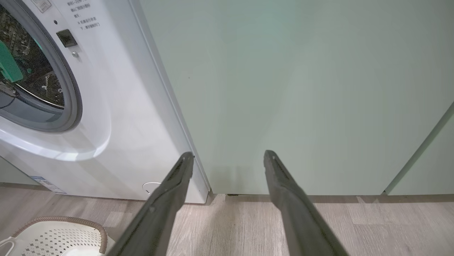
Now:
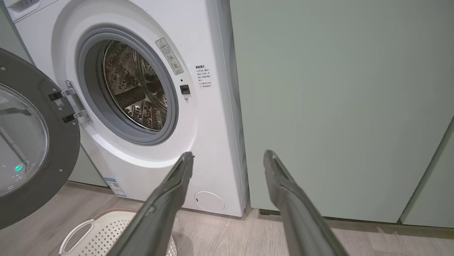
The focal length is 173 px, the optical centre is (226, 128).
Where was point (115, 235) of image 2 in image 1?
[53, 246]
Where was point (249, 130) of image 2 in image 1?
[187, 99]
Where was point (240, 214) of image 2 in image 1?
[203, 201]
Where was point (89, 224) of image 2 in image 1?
[8, 243]
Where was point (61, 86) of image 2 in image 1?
out of view
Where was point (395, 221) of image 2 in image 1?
[379, 193]
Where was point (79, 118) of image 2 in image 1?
out of view
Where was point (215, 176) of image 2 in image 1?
[158, 164]
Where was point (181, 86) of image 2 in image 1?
[60, 34]
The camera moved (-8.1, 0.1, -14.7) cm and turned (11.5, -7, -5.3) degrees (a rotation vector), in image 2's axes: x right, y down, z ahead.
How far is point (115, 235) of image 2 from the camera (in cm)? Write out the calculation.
Same point in image 1: (53, 246)
Lens distortion: too large to triangulate
Estimated depth ≈ 57.2 cm
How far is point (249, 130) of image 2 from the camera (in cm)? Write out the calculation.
Same point in image 1: (187, 99)
Lens distortion: small
Corrected for the turn = (187, 99) rotated by (-11.5, 7, 5.3) degrees = (210, 132)
Shift in x = 210 - 249 = -39 px
Pixels from centre = 210 - 226 = -16 px
Depth = (focal length · move right - pixels from centre · move ahead) / shift = (173 · (-8.1) - (-16) · (-14.7)) / (-39) = (-1401.3 - 235.2) / (-39) = -1636.5 / (-39) = 42.0 cm
